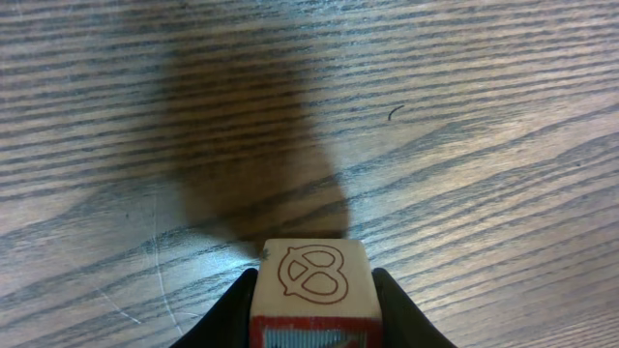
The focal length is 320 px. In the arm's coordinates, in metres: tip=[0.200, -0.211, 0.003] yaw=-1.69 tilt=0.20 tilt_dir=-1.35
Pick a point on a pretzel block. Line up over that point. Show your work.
Pretzel block: at (314, 303)
Going straight down, the gripper lands at: (299, 256)
Offset right in the picture ≈ -0.001 m
Offset up in the picture ≈ 0.012 m, after correcting for the viewing angle (in raw pixels, the point is below the landing spot)
Picture right, in the arm's axes = (cos(yaw), sin(yaw)) = (cos(-1.69), sin(-1.69)) = (-0.119, -0.993)
Picture up, in the arm's axes = (-sin(yaw), cos(yaw)) = (0.993, -0.119)
Move = offset right · picture right + offset up · picture up = -0.001 · (-0.119, -0.993) + 0.012 · (0.993, -0.119) = (0.012, 0.000) m
Target = tip + move = (0.200, -0.211) + (0.012, 0.000) = (0.212, -0.211) m
Length of the move = √(0.012² + 0.000²) = 0.012 m
Lined up already (within 0.02 m)? 0.012 < 0.02, so yes
